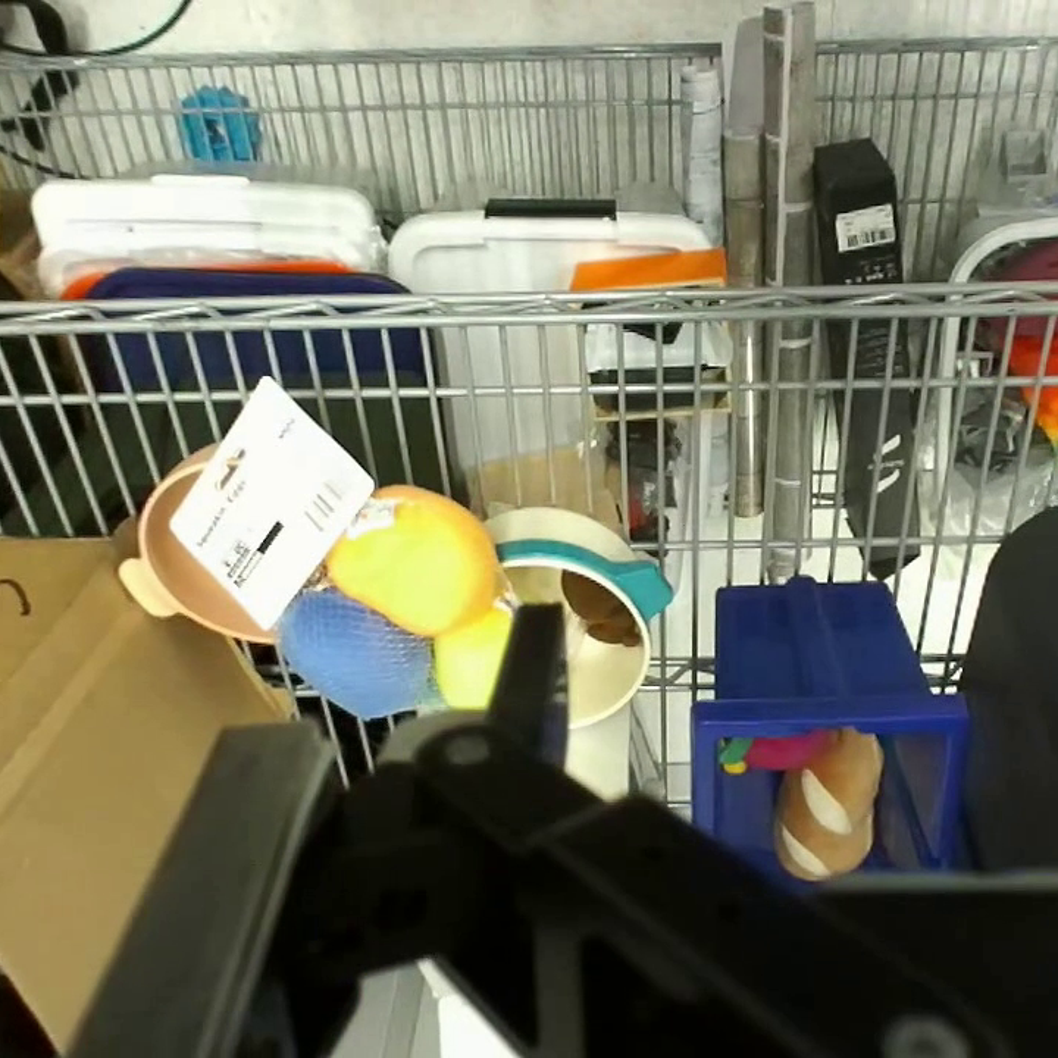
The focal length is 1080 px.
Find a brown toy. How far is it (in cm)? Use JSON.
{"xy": [826, 795], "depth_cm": 64.9}
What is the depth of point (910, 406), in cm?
108.4
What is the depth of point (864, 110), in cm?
105.9
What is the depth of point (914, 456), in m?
1.082
